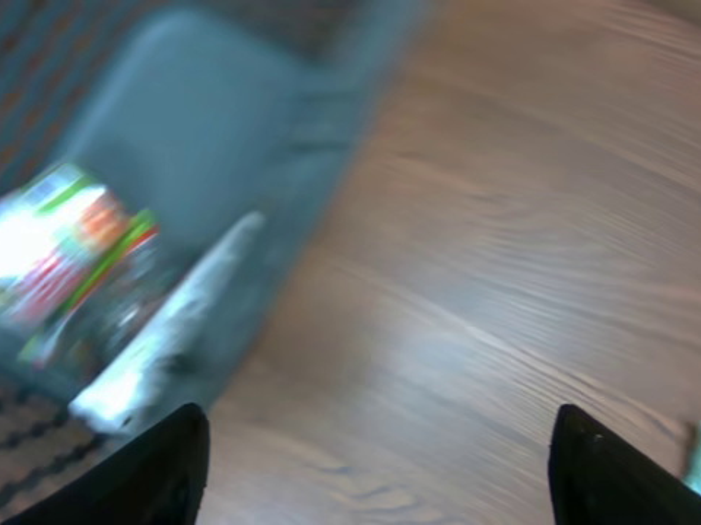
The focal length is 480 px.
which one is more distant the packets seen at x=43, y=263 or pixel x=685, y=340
Pixel x=685, y=340
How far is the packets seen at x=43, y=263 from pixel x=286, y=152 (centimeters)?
20.7 cm
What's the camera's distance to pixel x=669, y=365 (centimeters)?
42.5 cm
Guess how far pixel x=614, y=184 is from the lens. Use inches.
17.7 in
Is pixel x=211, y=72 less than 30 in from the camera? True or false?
True
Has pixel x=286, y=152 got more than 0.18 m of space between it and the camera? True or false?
True
